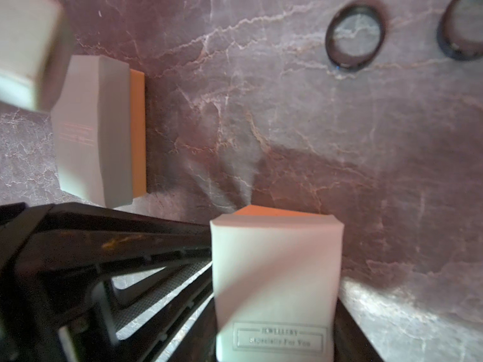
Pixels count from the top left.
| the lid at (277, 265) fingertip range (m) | 0.029 |
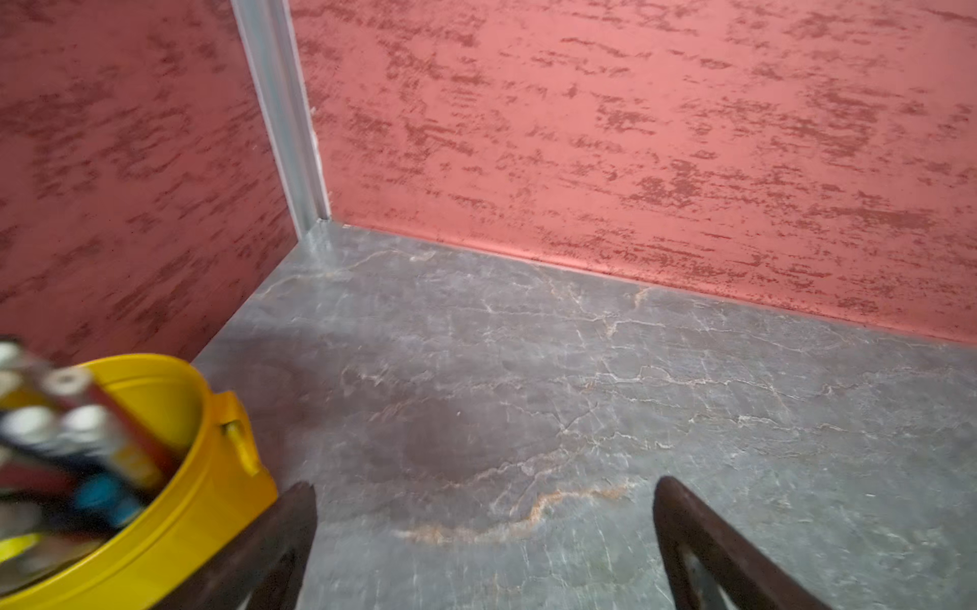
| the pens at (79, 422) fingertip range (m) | 0.103 |
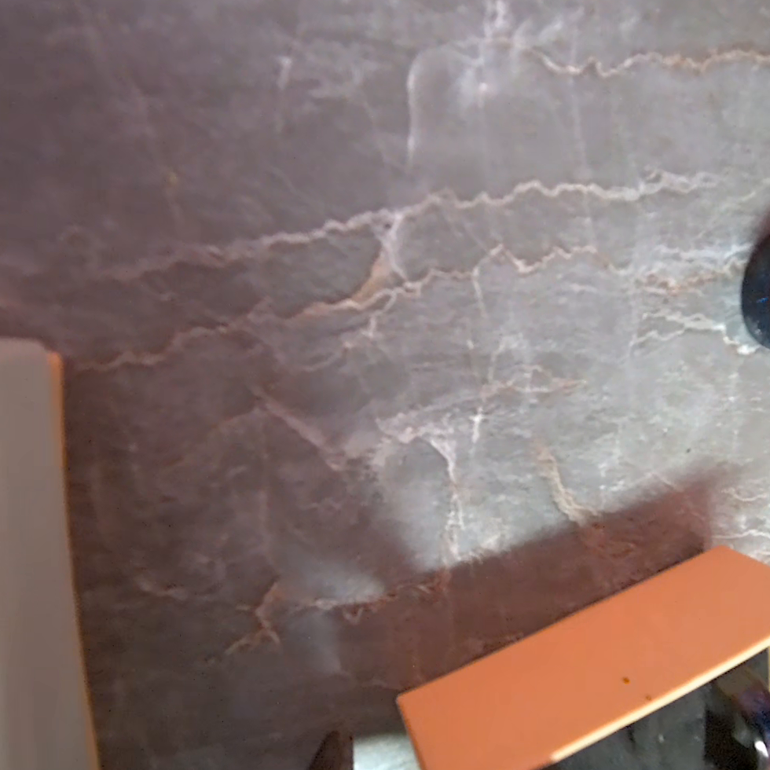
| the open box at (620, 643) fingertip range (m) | 0.039 |
